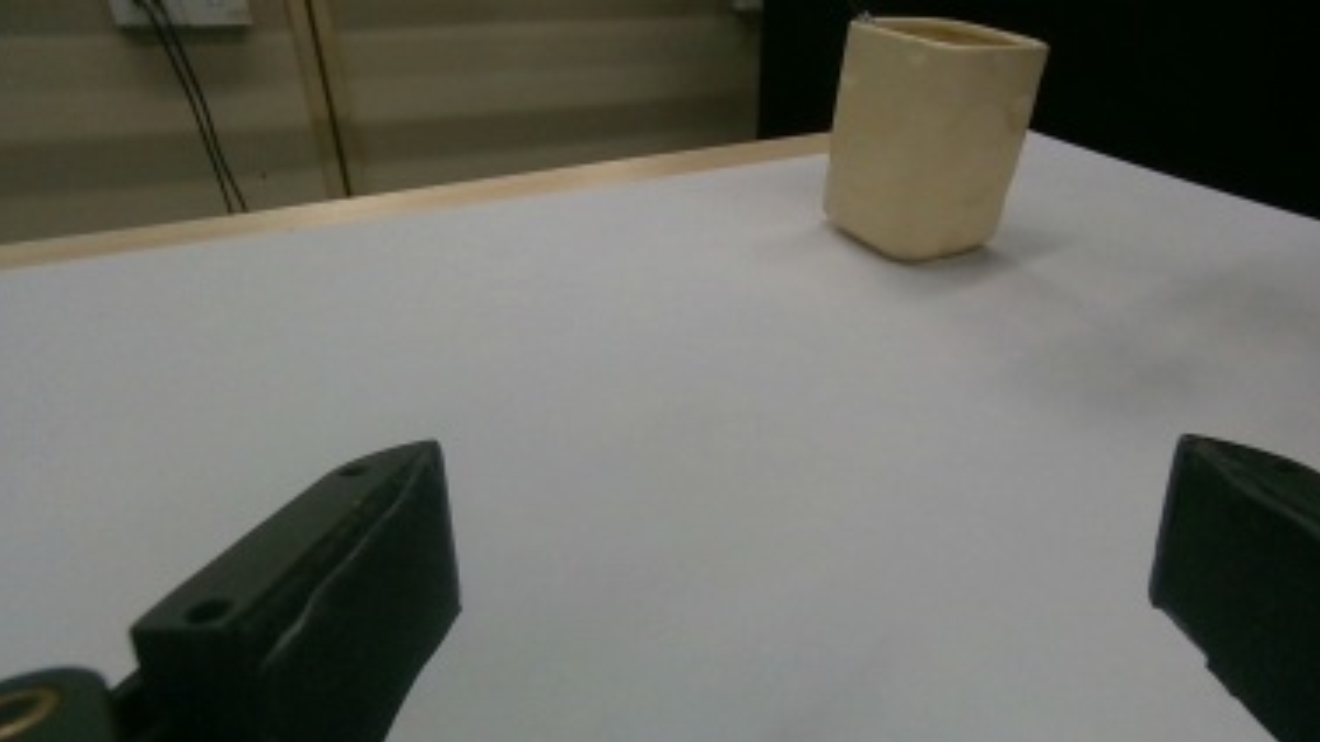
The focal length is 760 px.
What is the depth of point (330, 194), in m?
1.397
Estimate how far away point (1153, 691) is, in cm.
19.7
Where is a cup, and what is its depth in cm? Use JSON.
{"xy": [933, 131], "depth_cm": 36.5}
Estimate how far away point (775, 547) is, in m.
0.228
